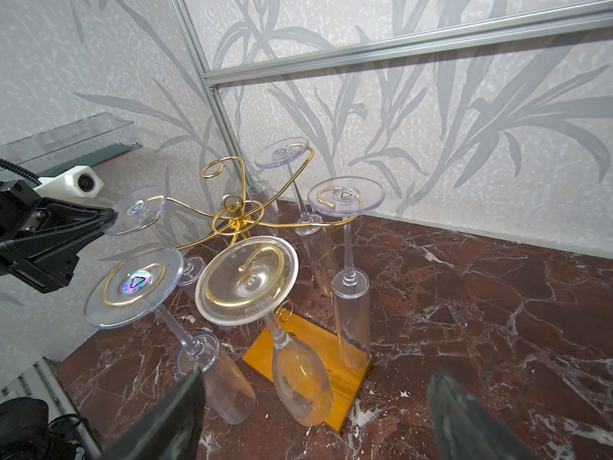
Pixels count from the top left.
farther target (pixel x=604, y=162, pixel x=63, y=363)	Pixel x=63, y=363.
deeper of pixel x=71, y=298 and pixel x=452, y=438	Pixel x=71, y=298.
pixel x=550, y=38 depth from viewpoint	40 centimeters.
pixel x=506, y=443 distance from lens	6 centimeters.
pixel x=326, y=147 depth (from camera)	76 centimeters.
